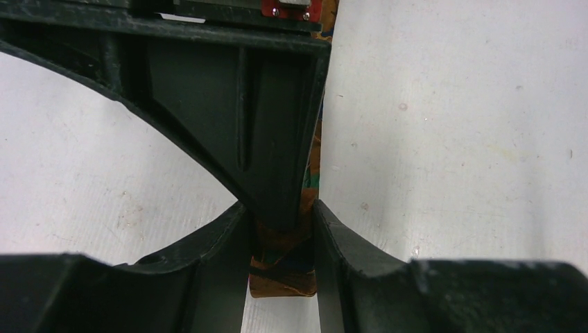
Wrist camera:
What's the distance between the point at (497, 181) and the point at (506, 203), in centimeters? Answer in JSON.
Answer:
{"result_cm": 1.6}
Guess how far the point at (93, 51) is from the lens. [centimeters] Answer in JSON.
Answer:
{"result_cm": 8.6}
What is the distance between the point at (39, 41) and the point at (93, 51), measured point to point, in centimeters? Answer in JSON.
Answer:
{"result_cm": 1.3}
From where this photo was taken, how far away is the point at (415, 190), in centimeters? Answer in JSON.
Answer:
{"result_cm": 20.5}
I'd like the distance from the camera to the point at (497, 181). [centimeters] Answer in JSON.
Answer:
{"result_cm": 20.5}
